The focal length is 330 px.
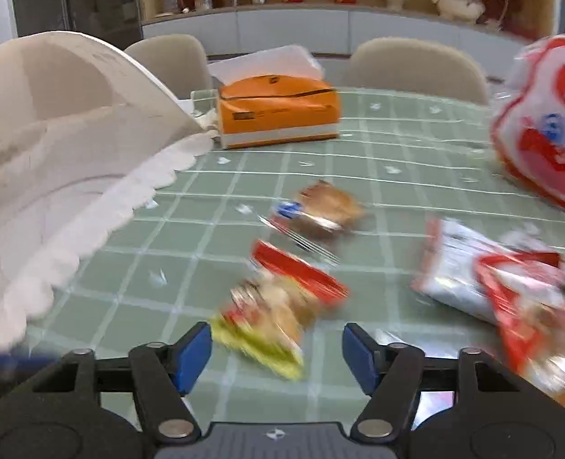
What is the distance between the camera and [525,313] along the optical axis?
0.581ft

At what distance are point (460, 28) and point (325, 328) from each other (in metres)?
1.28

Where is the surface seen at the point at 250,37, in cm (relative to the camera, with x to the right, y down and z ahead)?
(-12.0, -74.2, 114.8)

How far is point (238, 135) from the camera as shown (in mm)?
410

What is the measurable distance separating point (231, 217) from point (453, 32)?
3.953 ft

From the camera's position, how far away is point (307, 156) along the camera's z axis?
0.40 meters

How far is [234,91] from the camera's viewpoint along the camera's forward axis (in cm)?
40.1

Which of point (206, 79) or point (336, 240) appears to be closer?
point (336, 240)

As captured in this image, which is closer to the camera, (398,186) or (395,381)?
(395,381)

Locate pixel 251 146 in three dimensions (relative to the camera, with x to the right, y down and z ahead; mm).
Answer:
(-40, -106, 423)

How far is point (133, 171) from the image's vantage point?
0.35 meters

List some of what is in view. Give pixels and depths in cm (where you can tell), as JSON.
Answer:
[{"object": "wrapped bun", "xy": [326, 211], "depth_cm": 27.8}, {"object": "rabbit-faced bag", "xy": [564, 124]}]

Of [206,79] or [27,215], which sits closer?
[27,215]

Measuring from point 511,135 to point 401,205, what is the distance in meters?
0.19

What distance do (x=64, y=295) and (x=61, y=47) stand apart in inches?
13.56

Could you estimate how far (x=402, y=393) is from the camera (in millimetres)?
67

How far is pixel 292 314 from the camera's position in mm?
205

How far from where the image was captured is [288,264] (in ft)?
0.75
